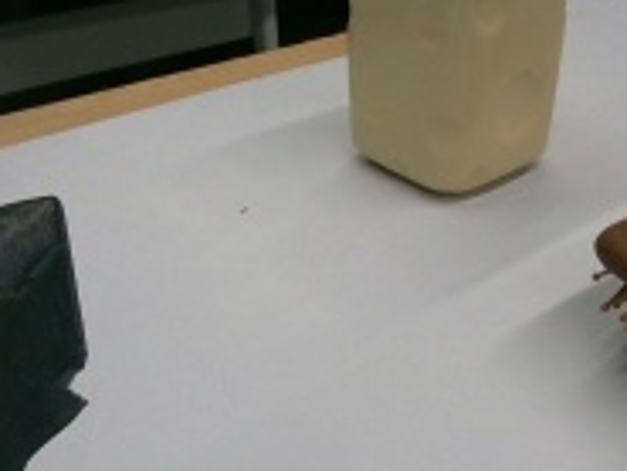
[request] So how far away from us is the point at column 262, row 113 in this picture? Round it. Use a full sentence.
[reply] From the lens, the point at column 262, row 113 is about 45 cm away.
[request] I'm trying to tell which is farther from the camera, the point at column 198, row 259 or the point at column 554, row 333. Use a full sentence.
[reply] Of the pair the point at column 198, row 259 and the point at column 554, row 333, the one farther out is the point at column 198, row 259.
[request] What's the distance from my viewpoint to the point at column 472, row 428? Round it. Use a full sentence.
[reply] The camera sees the point at column 472, row 428 at a depth of 22 cm.
